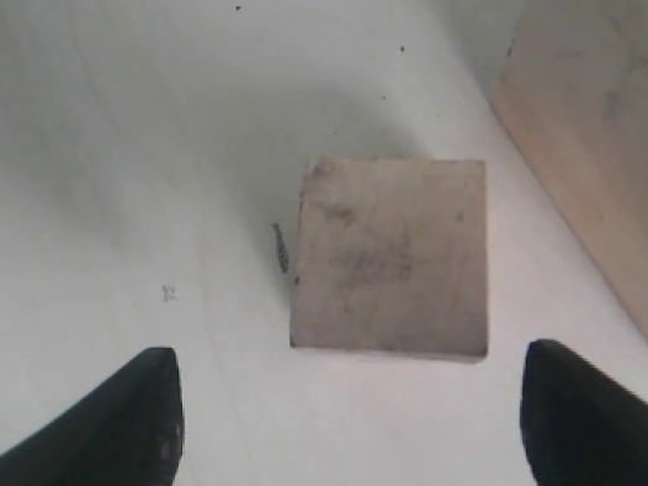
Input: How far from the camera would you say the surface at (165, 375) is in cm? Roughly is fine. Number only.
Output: 11
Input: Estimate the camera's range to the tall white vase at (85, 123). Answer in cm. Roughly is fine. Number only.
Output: no tall white vase visible
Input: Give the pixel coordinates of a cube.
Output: (393, 255)
